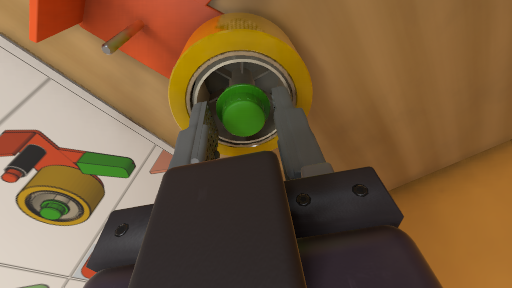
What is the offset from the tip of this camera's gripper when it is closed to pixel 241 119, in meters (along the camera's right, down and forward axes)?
(-0.001, 0.007, -0.008)

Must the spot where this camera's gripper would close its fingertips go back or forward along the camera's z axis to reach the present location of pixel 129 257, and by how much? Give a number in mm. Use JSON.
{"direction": "back", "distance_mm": 91}

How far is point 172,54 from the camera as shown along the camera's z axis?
0.182 m

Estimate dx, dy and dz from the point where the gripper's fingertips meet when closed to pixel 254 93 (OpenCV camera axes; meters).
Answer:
(0.008, -0.011, -0.006)

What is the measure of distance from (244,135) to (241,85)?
35 mm

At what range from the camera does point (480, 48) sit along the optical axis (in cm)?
20.4

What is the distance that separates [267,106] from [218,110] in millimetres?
36

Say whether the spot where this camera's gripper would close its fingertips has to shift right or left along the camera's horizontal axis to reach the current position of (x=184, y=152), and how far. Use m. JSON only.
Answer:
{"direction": "left", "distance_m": 0.027}

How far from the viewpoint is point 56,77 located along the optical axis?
184 mm

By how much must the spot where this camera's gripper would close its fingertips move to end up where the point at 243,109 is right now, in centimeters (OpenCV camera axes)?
(0.1, 0.1, -1.3)

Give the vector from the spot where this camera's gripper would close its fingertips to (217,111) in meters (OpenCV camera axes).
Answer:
(-0.019, 0.000, 0.001)

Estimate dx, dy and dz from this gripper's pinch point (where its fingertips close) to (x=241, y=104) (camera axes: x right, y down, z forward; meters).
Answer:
(0.000, -0.002, -0.016)

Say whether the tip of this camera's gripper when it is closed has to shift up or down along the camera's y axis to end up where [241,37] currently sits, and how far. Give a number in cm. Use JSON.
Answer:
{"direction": "up", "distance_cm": 4.0}

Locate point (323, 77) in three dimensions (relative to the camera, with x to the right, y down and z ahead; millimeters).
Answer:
(66, -65, 212)

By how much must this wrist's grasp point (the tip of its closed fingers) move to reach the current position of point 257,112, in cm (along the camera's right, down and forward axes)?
(1.0, 0.3, -1.1)

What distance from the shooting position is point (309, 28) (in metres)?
0.181

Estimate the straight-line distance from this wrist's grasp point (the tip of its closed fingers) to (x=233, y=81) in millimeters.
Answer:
34

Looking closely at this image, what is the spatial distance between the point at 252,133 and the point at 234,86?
0.035 metres

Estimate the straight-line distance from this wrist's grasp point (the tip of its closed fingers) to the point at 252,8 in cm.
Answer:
8.3

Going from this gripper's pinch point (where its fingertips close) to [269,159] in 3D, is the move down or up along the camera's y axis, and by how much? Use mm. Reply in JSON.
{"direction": "down", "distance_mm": 28}
